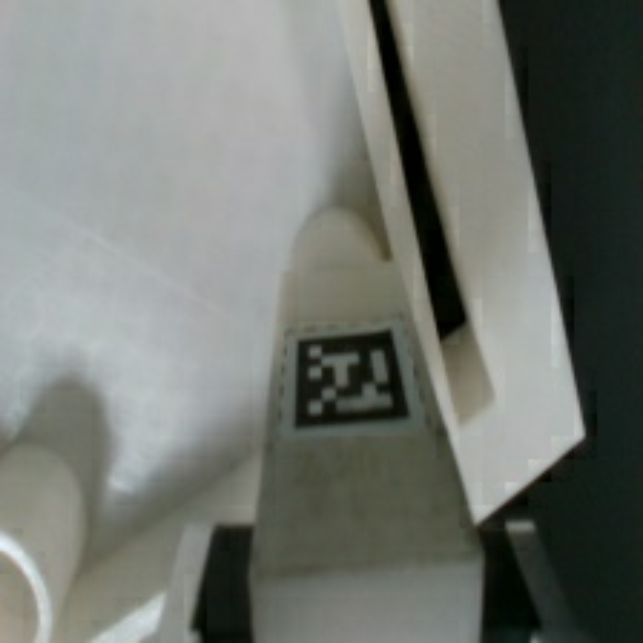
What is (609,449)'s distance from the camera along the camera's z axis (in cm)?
16.0

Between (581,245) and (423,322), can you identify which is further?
(581,245)

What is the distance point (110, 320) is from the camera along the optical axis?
144 millimetres

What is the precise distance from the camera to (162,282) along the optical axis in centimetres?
14.2

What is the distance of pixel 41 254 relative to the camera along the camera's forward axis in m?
0.139

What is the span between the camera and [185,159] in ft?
0.437

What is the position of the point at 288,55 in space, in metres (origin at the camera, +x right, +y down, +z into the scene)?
(-0.010, -0.041, 0.127)

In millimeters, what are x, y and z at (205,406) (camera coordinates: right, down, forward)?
(-40, 17, 151)

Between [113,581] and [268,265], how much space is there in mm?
81

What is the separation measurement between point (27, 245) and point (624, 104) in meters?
0.180

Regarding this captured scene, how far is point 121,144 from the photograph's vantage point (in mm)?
132

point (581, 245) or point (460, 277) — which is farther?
point (581, 245)

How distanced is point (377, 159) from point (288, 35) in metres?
0.035

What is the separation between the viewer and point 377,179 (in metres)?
0.111

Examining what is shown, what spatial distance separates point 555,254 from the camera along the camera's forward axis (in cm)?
14.3

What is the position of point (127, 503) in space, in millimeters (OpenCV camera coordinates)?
(-69, 37, 159)

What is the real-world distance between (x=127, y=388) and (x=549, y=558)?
0.155m

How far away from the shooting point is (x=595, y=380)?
154 millimetres

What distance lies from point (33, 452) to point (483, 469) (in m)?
0.141

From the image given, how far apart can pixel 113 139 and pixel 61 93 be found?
0.049 ft

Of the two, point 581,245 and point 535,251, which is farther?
point 581,245
